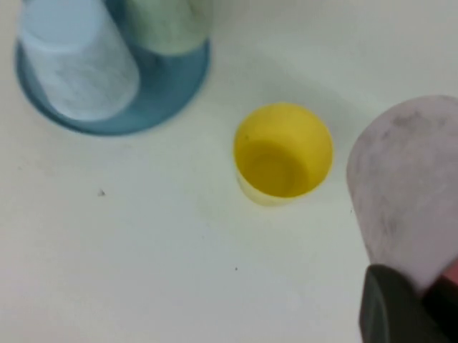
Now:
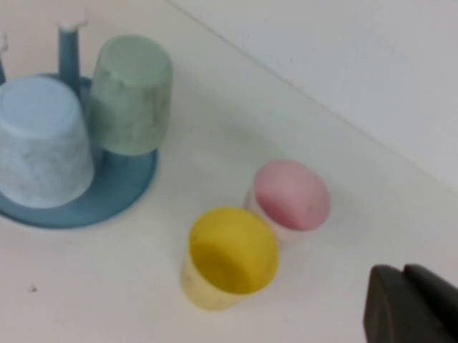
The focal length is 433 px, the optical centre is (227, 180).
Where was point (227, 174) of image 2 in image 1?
[287, 61]
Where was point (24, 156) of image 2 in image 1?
[58, 72]
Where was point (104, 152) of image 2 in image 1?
[152, 51]
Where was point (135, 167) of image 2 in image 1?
[186, 64]
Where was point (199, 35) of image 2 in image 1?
out of view
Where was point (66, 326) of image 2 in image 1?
[135, 226]
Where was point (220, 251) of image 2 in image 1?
[278, 149]
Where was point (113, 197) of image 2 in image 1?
[166, 99]
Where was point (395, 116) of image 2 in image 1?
out of view
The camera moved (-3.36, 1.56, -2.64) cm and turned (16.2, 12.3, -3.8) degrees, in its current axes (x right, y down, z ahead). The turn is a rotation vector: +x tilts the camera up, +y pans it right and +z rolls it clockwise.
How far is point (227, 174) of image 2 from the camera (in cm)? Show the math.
Match in image 1: (287, 61)
Lens distortion: small
Without the rotation = (287, 61) rotated by (-16.2, -12.3, 3.8) degrees = (196, 188)
Disparity in x = 196 - 227 = -31 px
Pixels from centre = 196 - 227 = -31 px
Depth = (focal length * move right - pixels from centre * move ahead) / disparity = (433 * (-3.36) - (-31) * (-2.64)) / (-31) = (-1454.88 - 81.84) / (-31) = -1536.72 / (-31) = 49.6 cm
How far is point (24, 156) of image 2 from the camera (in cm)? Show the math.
Match in image 1: (58, 72)
Lens distortion: small
Without the rotation = (58, 72) rotated by (-16.2, -12.3, 3.8) degrees = (-48, 177)
Disparity in x = -48 - 24 = -72 px
Pixels from centre = -48 - 227 = -275 px
Depth = (focal length * move right - pixels from centre * move ahead) / disparity = (433 * (-3.36) - (-275) * (-2.64)) / (-72) = (-1454.88 - 726) / (-72) = -2180.88 / (-72) = 30.3 cm
